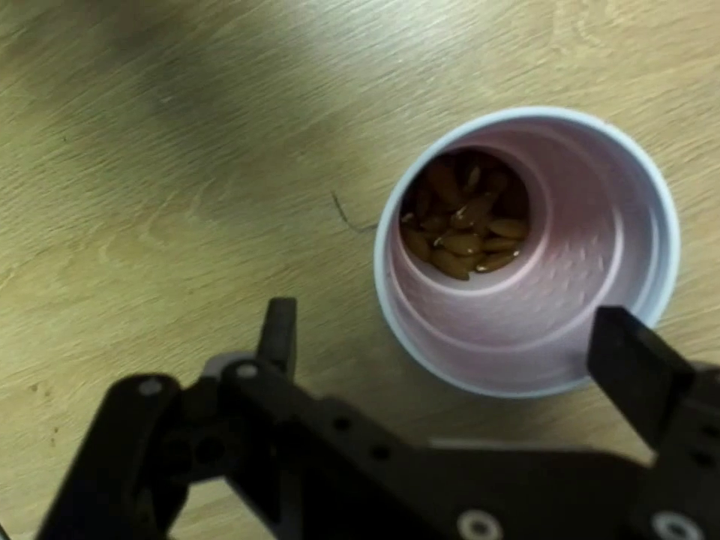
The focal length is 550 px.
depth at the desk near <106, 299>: 12 in
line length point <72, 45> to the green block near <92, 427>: Not in this picture
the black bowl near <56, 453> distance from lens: Not found
